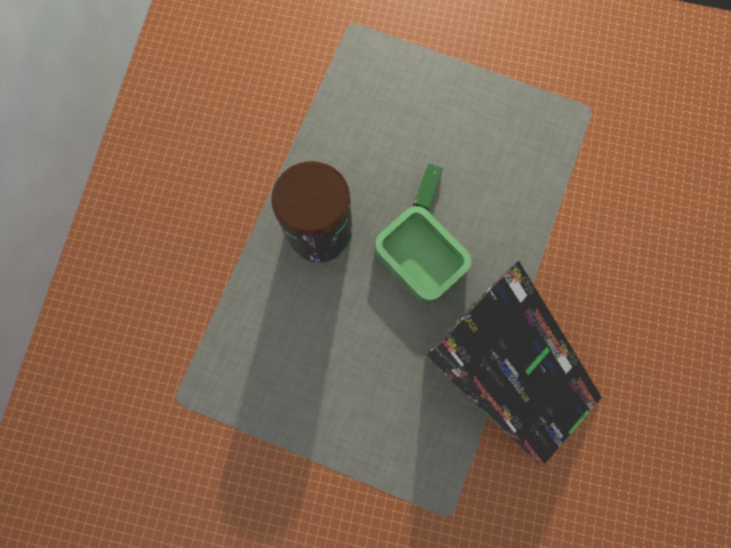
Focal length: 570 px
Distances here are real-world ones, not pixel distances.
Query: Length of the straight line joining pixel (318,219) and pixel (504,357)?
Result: Approx. 21.0 cm
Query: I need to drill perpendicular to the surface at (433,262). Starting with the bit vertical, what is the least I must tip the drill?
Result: Approx. 0°
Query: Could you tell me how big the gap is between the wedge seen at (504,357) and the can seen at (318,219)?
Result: Approx. 14.1 cm
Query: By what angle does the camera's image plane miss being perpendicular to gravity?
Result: Approx. 13°
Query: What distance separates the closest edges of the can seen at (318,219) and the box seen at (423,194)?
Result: Approx. 7.1 cm
